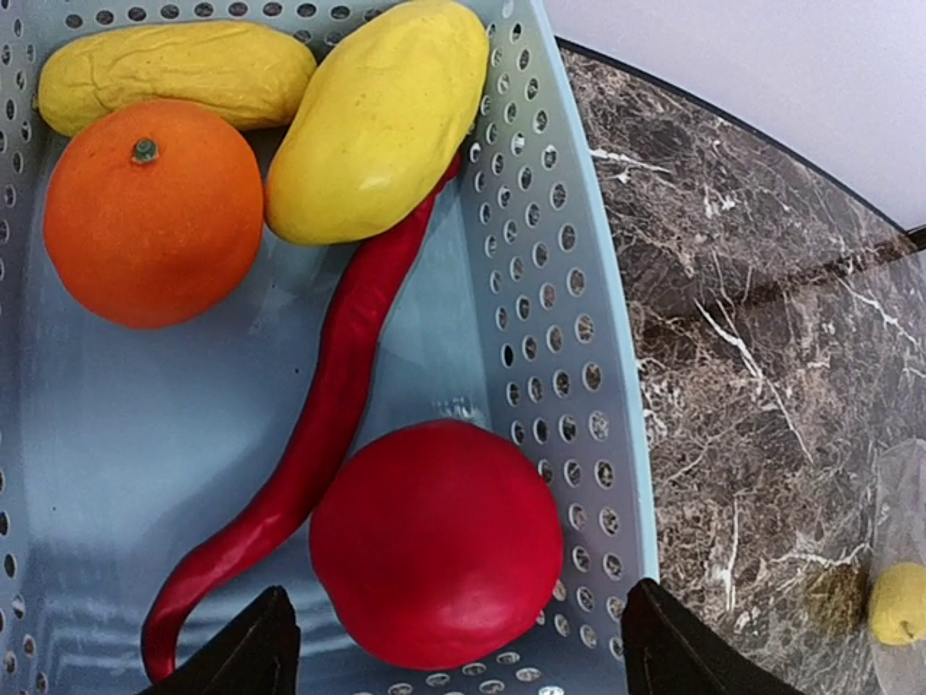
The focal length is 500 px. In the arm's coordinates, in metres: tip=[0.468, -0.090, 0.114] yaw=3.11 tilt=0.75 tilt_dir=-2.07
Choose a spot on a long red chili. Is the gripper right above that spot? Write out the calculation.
Long red chili: pixel (287, 498)
Spot straight below the gripper: (420, 584)
Gap right in the picture ≈ -0.031 m
Gap up in the picture ≈ 0.020 m
Picture right, in the arm's axes = (cos(yaw), sin(yaw)) = (cos(3.11), sin(3.11)) = (-1.000, 0.032)
Picture up, in the arm's axes = (-sin(yaw), cos(yaw)) = (-0.032, -1.000)
Move = gap right · picture right + gap up · picture up = -0.031 · (-1.000, 0.032) + 0.020 · (-0.032, -1.000) = (0.030, -0.021) m
Goal = tip + move = (0.468, -0.090) + (0.030, -0.021) = (0.498, -0.111) m
Distance to move = √(0.030² + (-0.021)²) = 0.037 m
Lined up (within 0.02 m)? 0.037 ≥ 0.02, so no
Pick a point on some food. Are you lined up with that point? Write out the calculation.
Food: pixel (155, 194)
Spot straight below the gripper: (420, 584)
Gap right in the picture ≈ -0.075 m
Gap up in the picture ≈ 0.099 m
Picture right, in the arm's axes = (cos(yaw), sin(yaw)) = (cos(3.11), sin(3.11)) = (-1.000, 0.032)
Picture up, in the arm's axes = (-sin(yaw), cos(yaw)) = (-0.032, -1.000)
Move = gap right · picture right + gap up · picture up = -0.075 · (-1.000, 0.032) + 0.099 · (-0.032, -1.000) = (0.072, -0.101) m
Goal = tip + move = (0.468, -0.090) + (0.072, -0.101) = (0.540, -0.191) m
Distance to move = √(0.072² + (-0.101)²) = 0.124 m
Lined up (within 0.02 m)? 0.124 ≥ 0.02, so no
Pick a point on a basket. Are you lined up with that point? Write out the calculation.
Basket: pixel (139, 440)
Spot straight below the gripper: (420, 584)
Gap right in the picture ≈ -0.086 m
Gap up in the picture ≈ 0.036 m
Picture right, in the arm's axes = (cos(yaw), sin(yaw)) = (cos(3.11), sin(3.11)) = (-1.000, 0.032)
Picture up, in the arm's axes = (-sin(yaw), cos(yaw)) = (-0.032, -1.000)
Move = gap right · picture right + gap up · picture up = -0.086 · (-1.000, 0.032) + 0.036 · (-0.032, -1.000) = (0.085, -0.039) m
Goal = tip + move = (0.468, -0.090) + (0.085, -0.039) = (0.553, -0.129) m
Distance to move = √(0.085² + (-0.039)²) = 0.094 m
Lined up (within 0.02 m)? 0.094 ≥ 0.02, so no
